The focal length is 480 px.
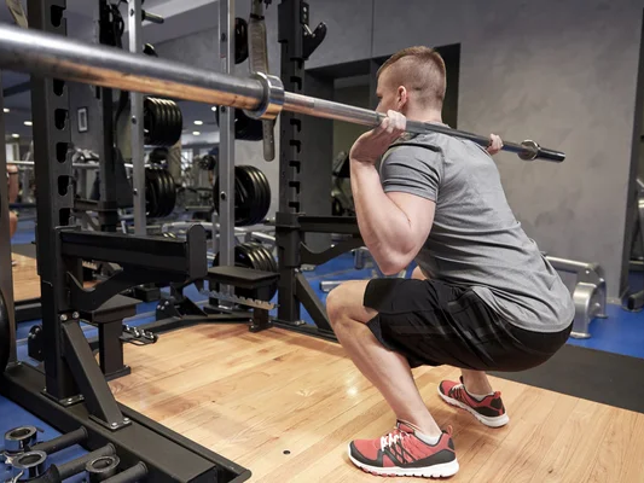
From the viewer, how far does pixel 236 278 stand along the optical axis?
7.94 ft

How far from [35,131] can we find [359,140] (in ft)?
3.74

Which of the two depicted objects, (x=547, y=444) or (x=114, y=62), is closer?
(x=114, y=62)

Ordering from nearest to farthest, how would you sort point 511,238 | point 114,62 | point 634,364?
point 114,62
point 511,238
point 634,364

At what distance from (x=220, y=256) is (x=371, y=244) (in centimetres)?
184

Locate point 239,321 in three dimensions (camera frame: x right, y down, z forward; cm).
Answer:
(-47, 46, 277)

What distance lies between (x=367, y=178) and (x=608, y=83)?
11.6 ft

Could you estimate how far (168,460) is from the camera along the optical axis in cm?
131

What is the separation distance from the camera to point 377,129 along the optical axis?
1.15 metres

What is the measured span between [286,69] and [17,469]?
2.11m

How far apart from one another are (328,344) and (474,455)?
1.07 meters

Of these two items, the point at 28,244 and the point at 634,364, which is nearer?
the point at 634,364

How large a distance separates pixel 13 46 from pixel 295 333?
211 cm

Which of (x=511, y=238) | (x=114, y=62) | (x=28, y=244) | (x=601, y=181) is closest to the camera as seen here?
(x=114, y=62)

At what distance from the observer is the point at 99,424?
151 centimetres

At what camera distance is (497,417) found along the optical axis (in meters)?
1.62

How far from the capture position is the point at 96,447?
147cm

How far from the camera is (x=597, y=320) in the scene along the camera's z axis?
134 inches

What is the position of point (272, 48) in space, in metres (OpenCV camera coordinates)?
(-0.61, -2.36, 5.91)

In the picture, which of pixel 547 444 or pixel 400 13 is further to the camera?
pixel 400 13

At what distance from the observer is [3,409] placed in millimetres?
1785

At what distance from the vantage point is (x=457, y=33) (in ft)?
15.0

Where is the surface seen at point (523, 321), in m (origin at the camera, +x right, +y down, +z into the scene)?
(0.51, 0.20, 1.22)
